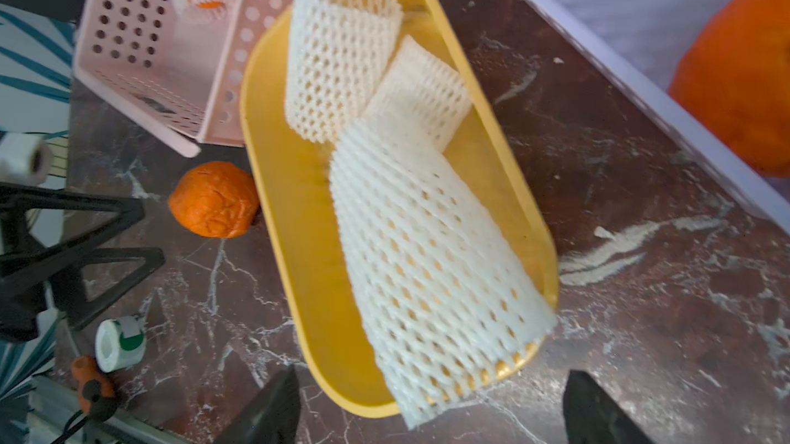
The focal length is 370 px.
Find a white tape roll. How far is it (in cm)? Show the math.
Pixel: (119, 336)
Edges: (95, 348), (144, 339)
Size in pixels = sqrt((144 - 95)**2 + (348 - 339)**2) = 50 px
Physical size ~ 5.9 cm
Depth = focal length * physical size / size in pixels = 370 * 5.9 / 50 = 43.7 cm
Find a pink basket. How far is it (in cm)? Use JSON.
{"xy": [163, 67], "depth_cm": 44.2}
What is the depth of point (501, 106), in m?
0.25
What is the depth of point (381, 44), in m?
0.24
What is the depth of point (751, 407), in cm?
17.8
